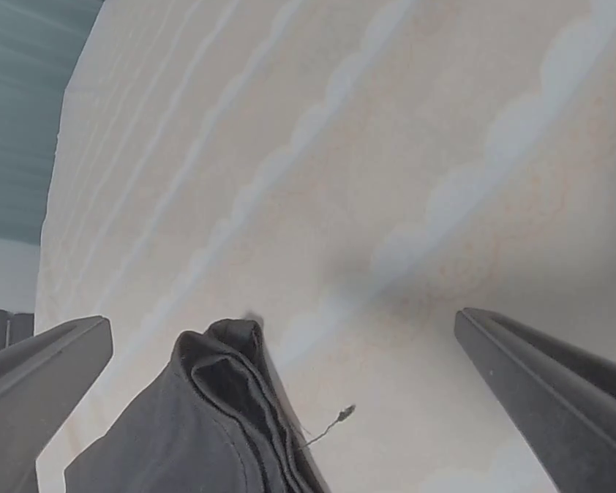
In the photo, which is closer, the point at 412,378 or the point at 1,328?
the point at 412,378

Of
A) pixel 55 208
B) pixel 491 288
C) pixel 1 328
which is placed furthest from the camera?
pixel 1 328

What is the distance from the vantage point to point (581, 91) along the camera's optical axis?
90 mm

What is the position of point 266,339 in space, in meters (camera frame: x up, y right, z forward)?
(-0.044, -0.019, 0.181)

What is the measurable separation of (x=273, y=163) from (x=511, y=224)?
119mm

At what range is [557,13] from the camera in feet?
0.30

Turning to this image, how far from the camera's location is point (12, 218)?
5.972 ft

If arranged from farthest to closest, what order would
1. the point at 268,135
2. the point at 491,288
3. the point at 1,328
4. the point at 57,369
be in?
the point at 1,328, the point at 268,135, the point at 491,288, the point at 57,369

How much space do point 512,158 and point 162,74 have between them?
1.122 ft

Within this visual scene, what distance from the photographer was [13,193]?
1690 mm

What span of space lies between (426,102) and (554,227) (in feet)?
0.20

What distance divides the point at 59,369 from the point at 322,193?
0.12 m

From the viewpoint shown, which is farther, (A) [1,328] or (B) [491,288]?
(A) [1,328]

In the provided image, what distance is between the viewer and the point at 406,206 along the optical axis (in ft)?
0.44

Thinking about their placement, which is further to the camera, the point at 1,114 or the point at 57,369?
the point at 1,114

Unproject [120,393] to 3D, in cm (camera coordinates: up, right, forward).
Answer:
(-13.3, -15.4, 30.5)

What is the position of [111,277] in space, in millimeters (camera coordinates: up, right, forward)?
(-38, -191, 354)

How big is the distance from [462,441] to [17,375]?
11.7 centimetres

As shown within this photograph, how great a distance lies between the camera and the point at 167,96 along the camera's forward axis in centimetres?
31.2

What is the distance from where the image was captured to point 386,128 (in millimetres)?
140

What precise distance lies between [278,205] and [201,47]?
184 mm

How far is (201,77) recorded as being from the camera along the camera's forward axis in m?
0.26

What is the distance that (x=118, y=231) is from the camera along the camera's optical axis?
0.36 m
